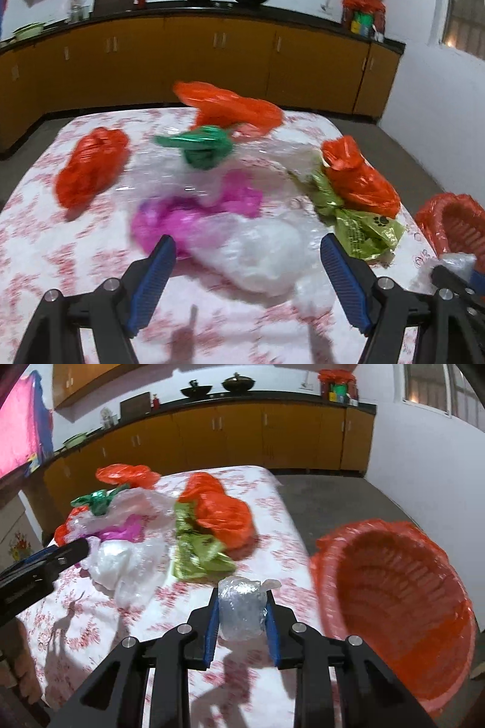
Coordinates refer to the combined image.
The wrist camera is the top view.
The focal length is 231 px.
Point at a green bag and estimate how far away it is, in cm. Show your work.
Position in the image: (205, 148)
Edges: (191, 130), (199, 169)
Size in the image = sqrt((199 - 191)^2 + (169 - 130)^2) = 40 px
Real size: about 3.1 cm
Depth = focal length * real size / size in the image = 231 * 3.1 / 40 = 17.9 cm
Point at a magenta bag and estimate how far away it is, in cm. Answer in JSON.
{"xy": [194, 208], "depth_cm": 17.0}
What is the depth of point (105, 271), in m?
0.158
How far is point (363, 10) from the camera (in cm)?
149.5
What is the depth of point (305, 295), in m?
0.168
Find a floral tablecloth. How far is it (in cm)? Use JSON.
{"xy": [63, 272], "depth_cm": 14.3}
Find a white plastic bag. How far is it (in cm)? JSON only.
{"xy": [258, 253], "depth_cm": 15.0}
